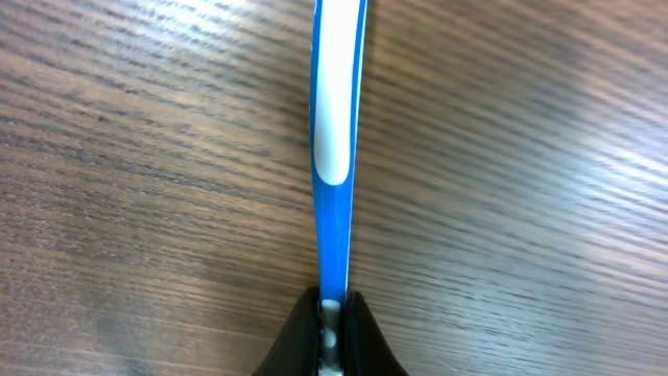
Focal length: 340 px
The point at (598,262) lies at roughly 0.101 m from the camera.
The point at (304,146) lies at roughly 0.081 m from the camera.
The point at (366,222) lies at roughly 0.090 m from the camera.
